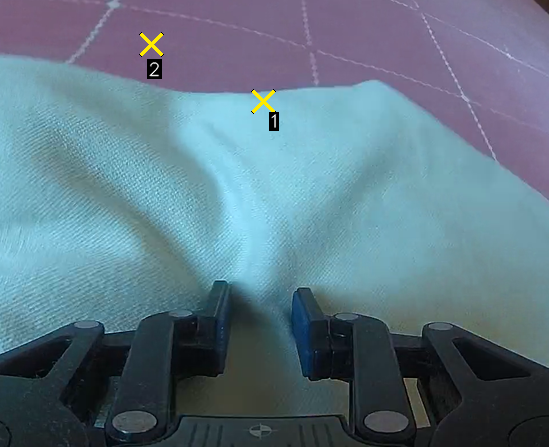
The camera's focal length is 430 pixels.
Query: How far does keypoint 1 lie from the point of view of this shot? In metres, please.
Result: Roughly 0.210 m
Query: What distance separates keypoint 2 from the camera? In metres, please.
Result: Roughly 0.252 m
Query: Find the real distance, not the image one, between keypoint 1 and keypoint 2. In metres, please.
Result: Roughly 0.099 m
